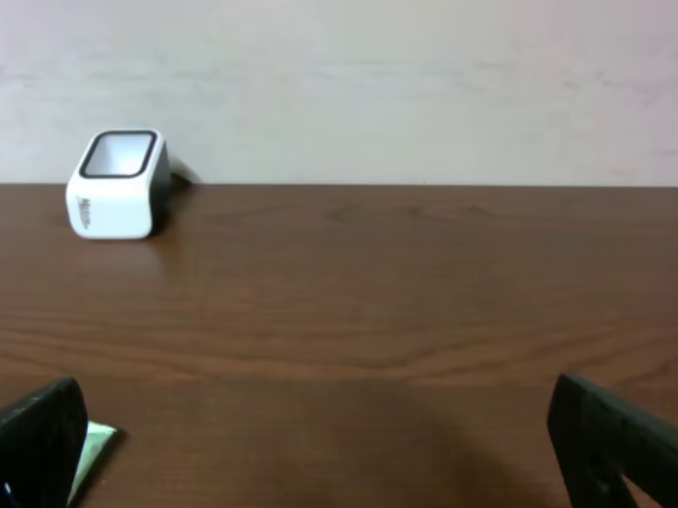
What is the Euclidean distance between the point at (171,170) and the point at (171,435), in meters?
around 0.414 meters
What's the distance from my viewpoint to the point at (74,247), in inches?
around 18.4 inches
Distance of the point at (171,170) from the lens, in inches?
around 23.7 inches
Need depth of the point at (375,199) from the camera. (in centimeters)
around 58.0 centimeters
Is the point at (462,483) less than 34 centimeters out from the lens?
yes
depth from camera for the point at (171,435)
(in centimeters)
around 27.7 centimeters
